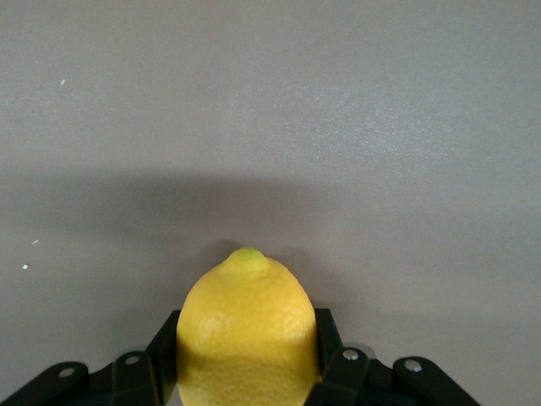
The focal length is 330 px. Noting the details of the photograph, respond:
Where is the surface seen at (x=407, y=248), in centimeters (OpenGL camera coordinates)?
(6.8, -2.2, -16.5)

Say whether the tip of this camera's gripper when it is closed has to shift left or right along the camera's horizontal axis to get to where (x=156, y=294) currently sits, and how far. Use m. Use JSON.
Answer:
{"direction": "left", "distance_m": 0.050}

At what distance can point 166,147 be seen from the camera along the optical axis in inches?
6.37

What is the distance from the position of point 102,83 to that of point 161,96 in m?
0.030

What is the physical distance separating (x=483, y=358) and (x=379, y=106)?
0.465 ft

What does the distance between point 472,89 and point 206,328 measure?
161 millimetres

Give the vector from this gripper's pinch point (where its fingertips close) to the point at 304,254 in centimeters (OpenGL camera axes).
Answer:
(2.7, 3.4, -0.3)

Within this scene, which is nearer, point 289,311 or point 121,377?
point 121,377

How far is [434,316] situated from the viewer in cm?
16.9

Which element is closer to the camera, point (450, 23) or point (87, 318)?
point (450, 23)

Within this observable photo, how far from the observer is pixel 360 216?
16.4cm

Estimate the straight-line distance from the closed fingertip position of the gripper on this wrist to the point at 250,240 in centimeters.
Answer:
4.1

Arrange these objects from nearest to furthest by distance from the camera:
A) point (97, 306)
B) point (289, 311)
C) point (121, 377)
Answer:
point (121, 377), point (289, 311), point (97, 306)

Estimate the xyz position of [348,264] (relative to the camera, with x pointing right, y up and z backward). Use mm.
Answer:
(39, -31, -166)

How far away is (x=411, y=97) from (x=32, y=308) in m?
0.223

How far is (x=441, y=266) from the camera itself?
165 mm

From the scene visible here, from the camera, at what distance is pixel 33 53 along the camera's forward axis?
158 mm

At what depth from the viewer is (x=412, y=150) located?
15.9 centimetres

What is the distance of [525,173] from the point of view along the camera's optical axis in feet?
0.523

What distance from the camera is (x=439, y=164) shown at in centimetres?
16.0

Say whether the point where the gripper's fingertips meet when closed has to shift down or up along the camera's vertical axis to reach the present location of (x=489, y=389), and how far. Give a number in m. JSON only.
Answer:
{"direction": "down", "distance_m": 0.039}

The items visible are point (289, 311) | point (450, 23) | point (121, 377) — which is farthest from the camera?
point (450, 23)

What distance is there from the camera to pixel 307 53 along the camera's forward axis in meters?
0.155

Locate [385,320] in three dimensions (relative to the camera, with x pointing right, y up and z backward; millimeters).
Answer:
(59, -61, -170)

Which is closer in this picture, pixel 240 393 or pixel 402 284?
pixel 240 393

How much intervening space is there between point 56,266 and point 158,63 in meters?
0.117

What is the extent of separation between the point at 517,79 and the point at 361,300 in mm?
131
